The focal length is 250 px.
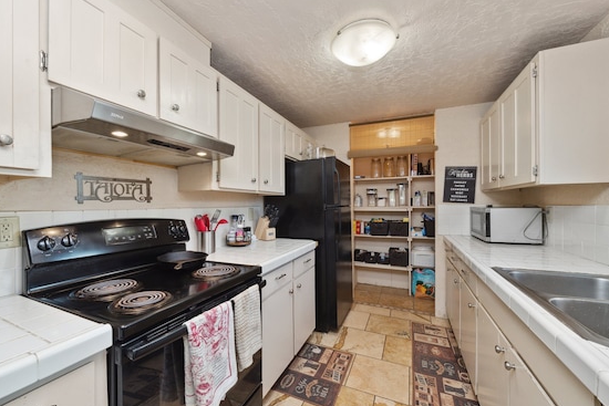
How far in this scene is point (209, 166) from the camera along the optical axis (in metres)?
1.64

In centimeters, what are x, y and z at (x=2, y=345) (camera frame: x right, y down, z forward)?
(-76, 36, 60)

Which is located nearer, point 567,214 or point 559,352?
point 559,352

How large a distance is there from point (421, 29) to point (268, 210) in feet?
6.30

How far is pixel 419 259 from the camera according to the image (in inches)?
129

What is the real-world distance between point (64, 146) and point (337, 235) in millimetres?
2070

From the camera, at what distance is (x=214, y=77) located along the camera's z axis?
1.60 metres

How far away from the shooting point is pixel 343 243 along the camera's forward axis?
2.70m

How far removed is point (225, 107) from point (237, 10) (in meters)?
0.55

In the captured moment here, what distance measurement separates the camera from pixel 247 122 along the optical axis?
1.95 meters

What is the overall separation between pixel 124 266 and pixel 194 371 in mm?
704

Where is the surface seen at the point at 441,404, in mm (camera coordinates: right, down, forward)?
(863, 1282, 1595)

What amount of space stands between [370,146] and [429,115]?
78 centimetres

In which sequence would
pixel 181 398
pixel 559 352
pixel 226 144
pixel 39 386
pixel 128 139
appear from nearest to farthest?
1. pixel 39 386
2. pixel 559 352
3. pixel 181 398
4. pixel 128 139
5. pixel 226 144

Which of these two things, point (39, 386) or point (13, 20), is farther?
point (13, 20)

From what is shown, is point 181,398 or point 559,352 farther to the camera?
point 181,398

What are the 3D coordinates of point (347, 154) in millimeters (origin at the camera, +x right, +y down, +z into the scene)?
(574, -667, 3466)

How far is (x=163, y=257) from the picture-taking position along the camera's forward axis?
1.40 metres

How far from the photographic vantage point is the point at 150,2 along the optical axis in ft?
4.30

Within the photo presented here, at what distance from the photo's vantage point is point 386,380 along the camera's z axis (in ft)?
5.94

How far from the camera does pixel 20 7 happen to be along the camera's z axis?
794mm

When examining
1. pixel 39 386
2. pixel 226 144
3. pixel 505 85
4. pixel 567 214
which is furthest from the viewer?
pixel 505 85

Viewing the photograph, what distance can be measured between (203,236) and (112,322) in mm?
1130
